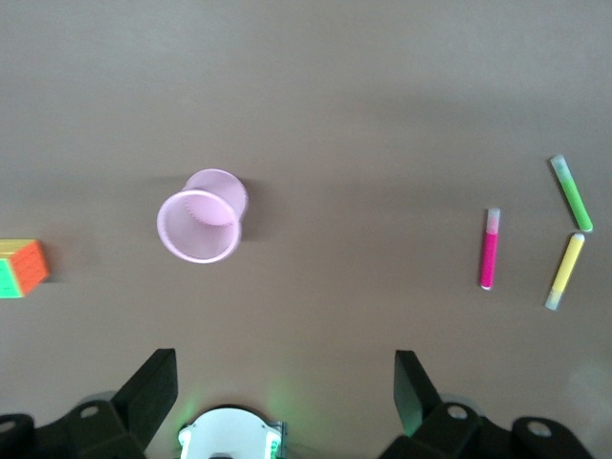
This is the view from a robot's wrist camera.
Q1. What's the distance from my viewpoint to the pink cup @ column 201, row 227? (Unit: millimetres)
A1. 499 mm

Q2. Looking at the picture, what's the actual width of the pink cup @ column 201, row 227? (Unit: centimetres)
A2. 8.7 cm

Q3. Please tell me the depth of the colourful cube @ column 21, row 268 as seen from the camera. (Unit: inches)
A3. 19.4 in

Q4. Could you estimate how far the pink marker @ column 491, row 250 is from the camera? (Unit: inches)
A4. 21.3 in

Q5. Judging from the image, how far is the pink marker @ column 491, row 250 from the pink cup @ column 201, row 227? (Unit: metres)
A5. 0.416 m

